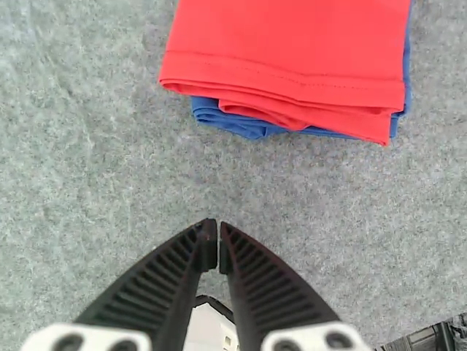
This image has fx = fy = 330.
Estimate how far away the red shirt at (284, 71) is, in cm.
19.4
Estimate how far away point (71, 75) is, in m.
0.23
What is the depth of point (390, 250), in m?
0.26
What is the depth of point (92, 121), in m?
0.23
